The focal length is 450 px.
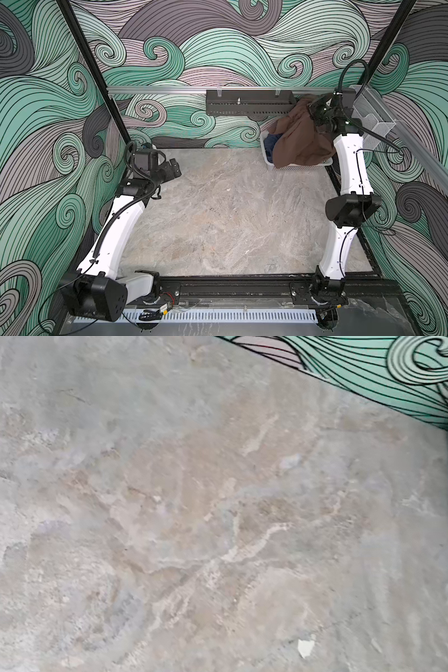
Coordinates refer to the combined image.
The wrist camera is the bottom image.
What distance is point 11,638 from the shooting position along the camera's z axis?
32.5cm

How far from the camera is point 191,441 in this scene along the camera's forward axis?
466 mm

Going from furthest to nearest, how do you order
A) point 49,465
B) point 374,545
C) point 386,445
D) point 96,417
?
point 386,445 > point 374,545 > point 96,417 > point 49,465

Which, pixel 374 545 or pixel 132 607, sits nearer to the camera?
pixel 132 607

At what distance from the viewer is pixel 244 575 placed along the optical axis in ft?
1.463

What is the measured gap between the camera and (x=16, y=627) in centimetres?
32.9

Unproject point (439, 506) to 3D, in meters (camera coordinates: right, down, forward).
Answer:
(0.258, -0.001, 0.620)

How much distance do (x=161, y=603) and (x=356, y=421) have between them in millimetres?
349

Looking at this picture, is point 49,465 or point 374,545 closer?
point 49,465

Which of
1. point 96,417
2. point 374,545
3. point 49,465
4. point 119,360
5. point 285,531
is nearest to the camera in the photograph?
point 49,465

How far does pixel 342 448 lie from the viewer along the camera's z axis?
0.572m

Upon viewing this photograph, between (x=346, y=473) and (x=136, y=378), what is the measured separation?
0.268 metres

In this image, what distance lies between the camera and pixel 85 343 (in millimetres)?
436

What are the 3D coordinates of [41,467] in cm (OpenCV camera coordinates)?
(-16.4, -3.0, 37.5)

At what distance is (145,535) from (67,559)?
0.075 metres

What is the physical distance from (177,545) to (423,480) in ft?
1.187

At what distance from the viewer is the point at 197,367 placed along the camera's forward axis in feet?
1.644

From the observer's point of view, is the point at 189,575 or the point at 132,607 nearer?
the point at 132,607

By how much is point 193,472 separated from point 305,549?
0.140 meters

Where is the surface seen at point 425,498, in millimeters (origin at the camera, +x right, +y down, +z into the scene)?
(241, -10, 613)

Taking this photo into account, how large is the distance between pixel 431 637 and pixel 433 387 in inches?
11.85

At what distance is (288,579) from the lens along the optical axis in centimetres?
47.1

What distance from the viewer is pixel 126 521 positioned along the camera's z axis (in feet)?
1.314
